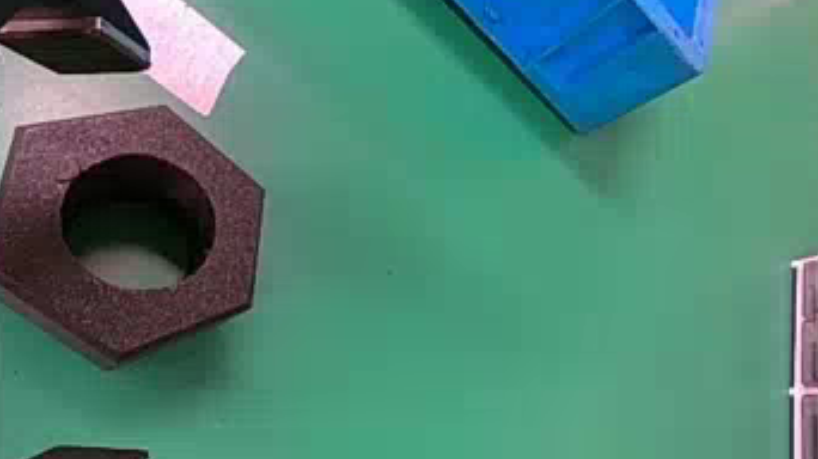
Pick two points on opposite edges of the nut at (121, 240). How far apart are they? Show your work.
True size ≈ 8.5 cm
Edge pixels: (104, 113), (137, 350)
Size in pixels = sqrt((137 - 104)^2 + (350 - 113)^2) = 239 px
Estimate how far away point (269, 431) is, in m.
0.239
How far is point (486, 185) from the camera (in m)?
0.356
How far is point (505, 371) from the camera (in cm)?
32.6
